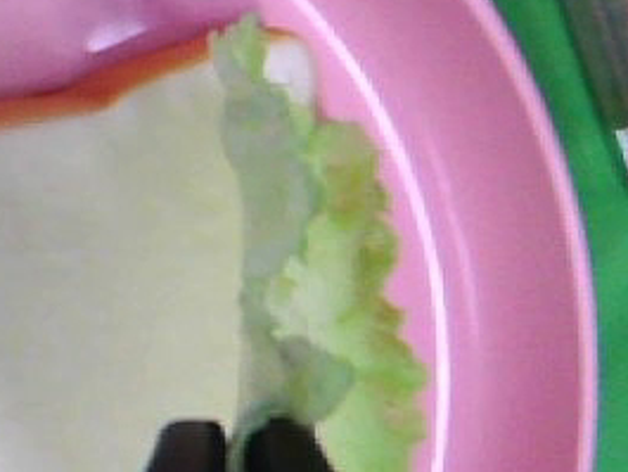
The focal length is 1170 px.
> How far is it from the spot at pixel [41, 302] over to the lettuce at [337, 273]? Give it in cm. Answer in JSON.
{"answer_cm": 5.0}
